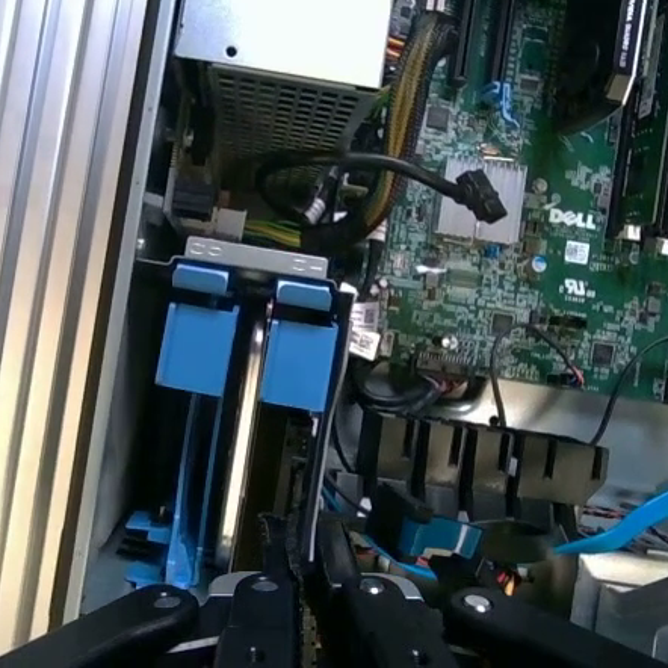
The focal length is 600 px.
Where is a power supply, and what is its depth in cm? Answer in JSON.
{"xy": [287, 17], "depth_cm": 17.7}
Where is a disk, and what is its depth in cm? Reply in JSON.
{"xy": [299, 374], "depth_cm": 18.6}
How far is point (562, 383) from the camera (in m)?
0.32
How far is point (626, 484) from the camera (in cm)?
34.0
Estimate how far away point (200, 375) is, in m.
0.18
